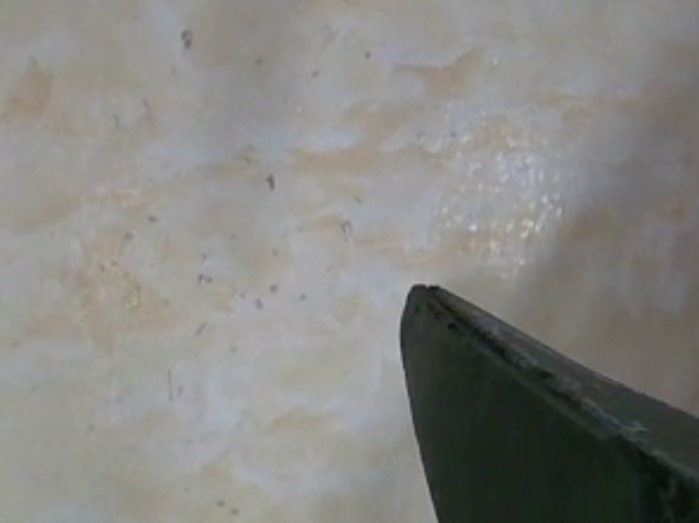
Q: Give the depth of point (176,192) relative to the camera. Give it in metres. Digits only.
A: 0.351
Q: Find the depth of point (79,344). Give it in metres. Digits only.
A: 0.359
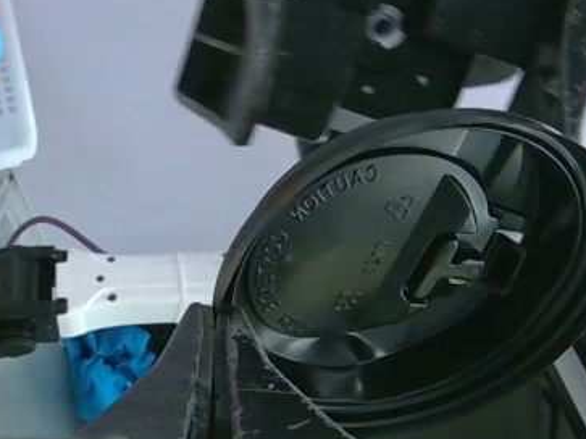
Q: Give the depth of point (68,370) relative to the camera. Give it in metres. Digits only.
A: 0.950
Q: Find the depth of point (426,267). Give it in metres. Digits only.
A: 0.172
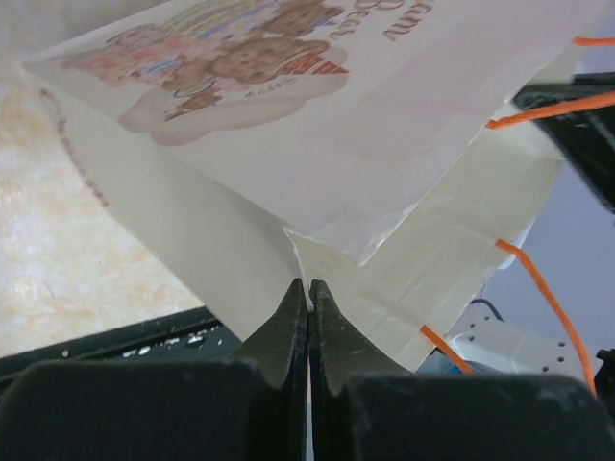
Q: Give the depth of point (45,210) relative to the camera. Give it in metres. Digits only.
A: 0.368
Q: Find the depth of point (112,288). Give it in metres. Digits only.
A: 0.427
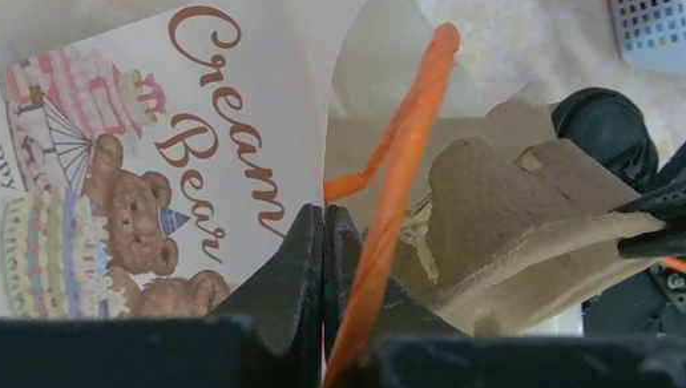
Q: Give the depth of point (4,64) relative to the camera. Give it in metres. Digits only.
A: 0.340
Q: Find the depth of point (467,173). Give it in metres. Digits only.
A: 0.163
